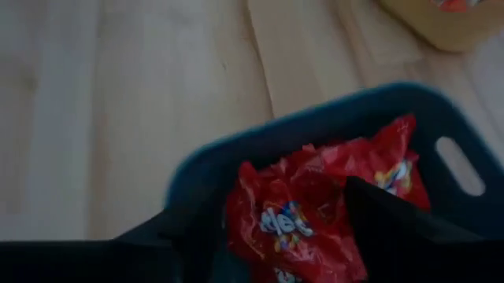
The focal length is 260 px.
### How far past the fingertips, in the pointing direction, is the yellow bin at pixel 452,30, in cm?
11.5 cm in the pointing direction.

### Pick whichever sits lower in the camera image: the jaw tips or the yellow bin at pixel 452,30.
In the camera image, the jaw tips appear lower than the yellow bin at pixel 452,30.

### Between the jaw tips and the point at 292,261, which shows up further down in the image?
The point at 292,261 is further down in the image.

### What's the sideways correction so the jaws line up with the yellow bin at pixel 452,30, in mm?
139 mm right to line up with the yellow bin at pixel 452,30.

